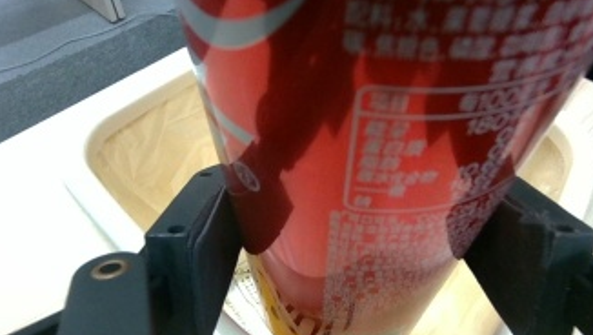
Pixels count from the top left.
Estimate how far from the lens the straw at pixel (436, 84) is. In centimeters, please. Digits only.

not in view

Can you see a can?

yes

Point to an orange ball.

not in view

